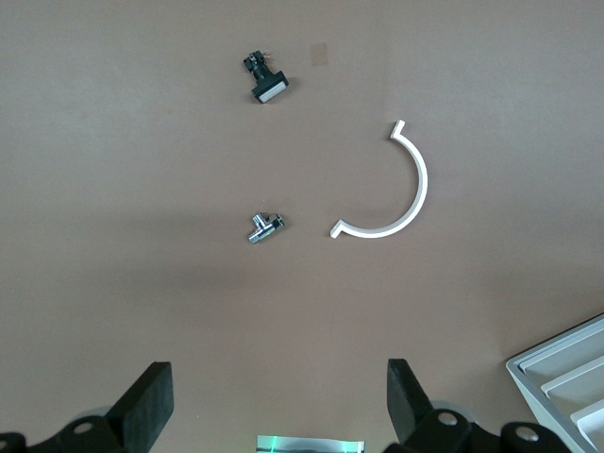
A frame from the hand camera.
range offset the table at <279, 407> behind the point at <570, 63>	14.2 cm
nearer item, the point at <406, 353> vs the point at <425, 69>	The point at <425, 69>
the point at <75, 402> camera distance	65.9 cm
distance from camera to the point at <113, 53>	52.5 cm
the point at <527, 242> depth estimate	55.5 cm
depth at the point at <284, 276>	58.7 cm
